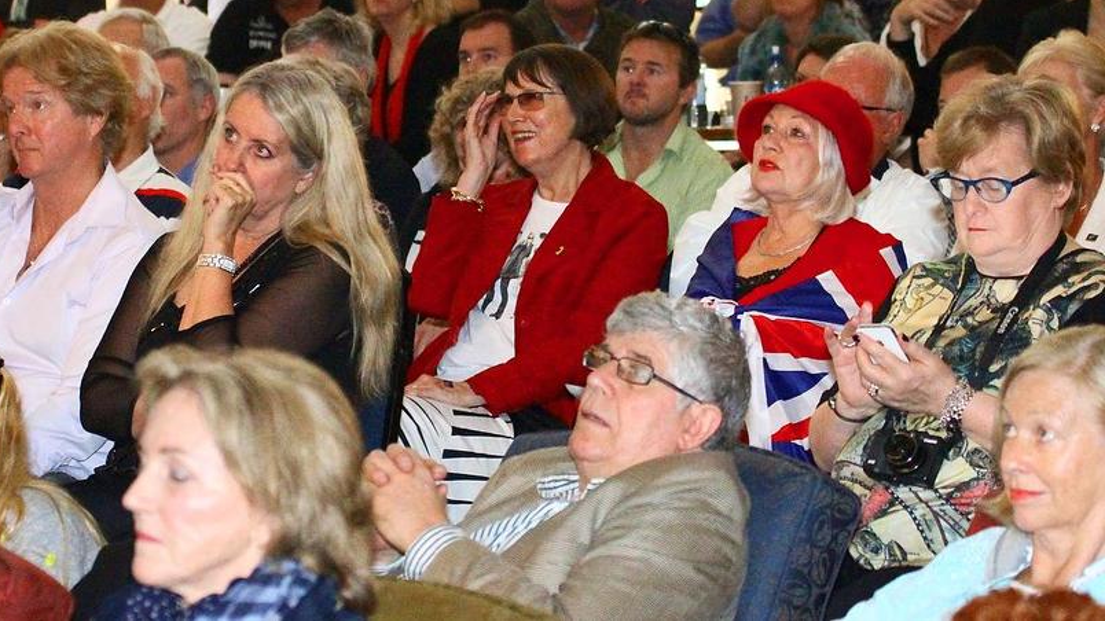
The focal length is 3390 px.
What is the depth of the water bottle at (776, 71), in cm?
1105.1
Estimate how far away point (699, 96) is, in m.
11.693
